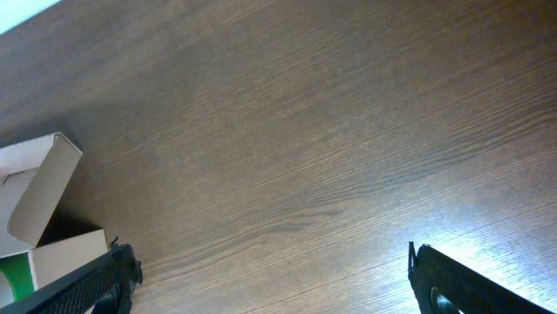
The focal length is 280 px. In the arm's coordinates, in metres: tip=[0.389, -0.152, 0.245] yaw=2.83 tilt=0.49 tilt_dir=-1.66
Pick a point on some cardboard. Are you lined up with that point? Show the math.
Cardboard: at (26, 209)
Where the gripper would land: (301, 194)
Gap right in the picture ≈ -0.276 m
Gap up in the picture ≈ -0.011 m
Picture right, in the arm's axes = (cos(yaw), sin(yaw)) = (cos(2.83), sin(2.83)) = (-0.952, 0.307)
Picture up, in the arm's axes = (-sin(yaw), cos(yaw)) = (-0.307, -0.952)
Move = gap right × picture right + gap up × picture up = -0.276 × (-0.952, 0.307) + (-0.011) × (-0.307, -0.952) = (0.266, -0.074) m
Goal = tip + move = (0.389, -0.152) + (0.266, -0.074) = (0.655, -0.226) m
Length of the move = √(0.266² + (-0.074)²) = 0.276 m
Lined up (within 0.02 m)? 0.276 ≥ 0.02, so no
